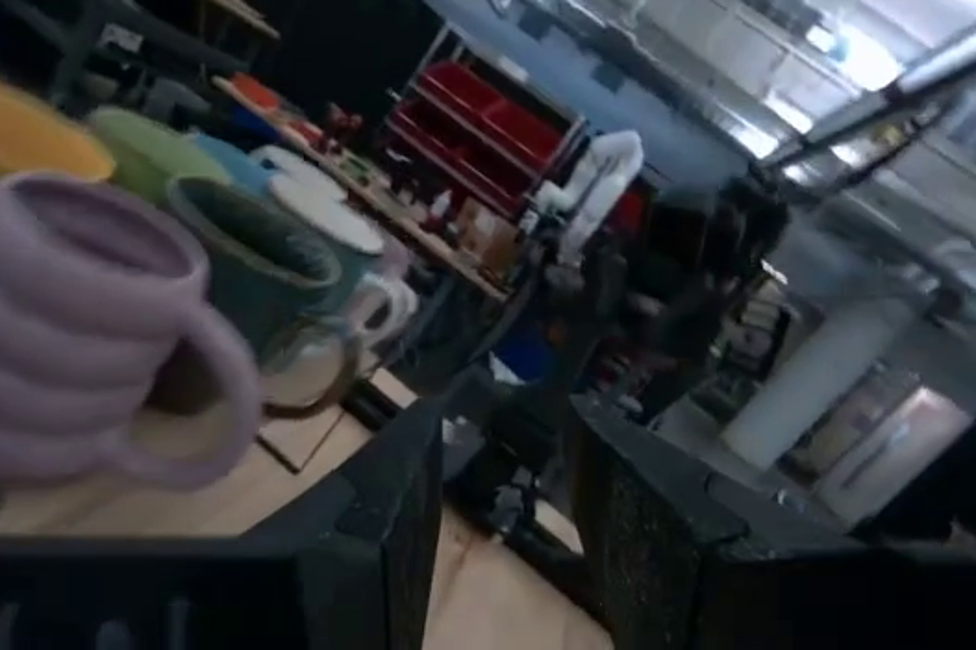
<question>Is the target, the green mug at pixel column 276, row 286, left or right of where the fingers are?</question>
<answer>Left</answer>
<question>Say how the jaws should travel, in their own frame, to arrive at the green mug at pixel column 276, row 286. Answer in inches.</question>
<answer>Left 4.1 in; down 1.4 in; forward 8.1 in</answer>
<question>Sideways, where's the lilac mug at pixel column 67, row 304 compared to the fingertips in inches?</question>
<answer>Left 6.0 in</answer>
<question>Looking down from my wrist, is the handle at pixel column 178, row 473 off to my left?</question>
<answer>Yes</answer>
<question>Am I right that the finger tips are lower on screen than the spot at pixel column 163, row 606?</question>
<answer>No</answer>
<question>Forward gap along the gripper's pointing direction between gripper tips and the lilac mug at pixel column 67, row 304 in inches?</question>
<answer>4.4 in</answer>
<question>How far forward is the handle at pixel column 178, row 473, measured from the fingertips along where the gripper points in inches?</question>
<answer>4.9 in</answer>
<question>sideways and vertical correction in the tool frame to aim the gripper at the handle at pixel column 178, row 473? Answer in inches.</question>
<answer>Left 5.1 in; down 3.7 in</answer>
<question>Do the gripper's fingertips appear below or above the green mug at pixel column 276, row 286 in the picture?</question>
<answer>Below</answer>
